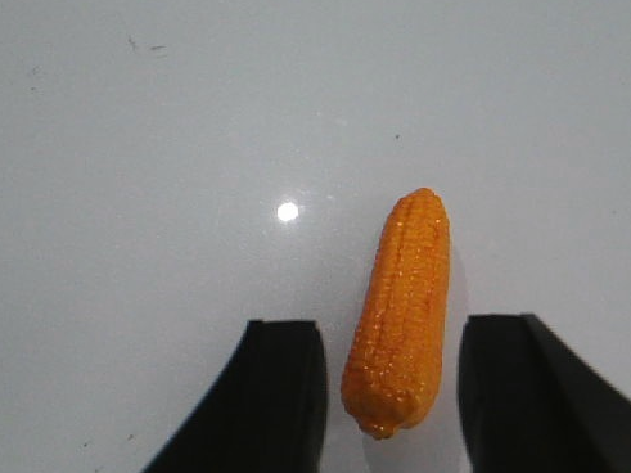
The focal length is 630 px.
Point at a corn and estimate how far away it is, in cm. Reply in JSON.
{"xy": [392, 369], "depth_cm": 28.2}
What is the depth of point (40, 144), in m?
0.433
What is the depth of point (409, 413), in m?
0.280
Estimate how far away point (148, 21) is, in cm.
49.1
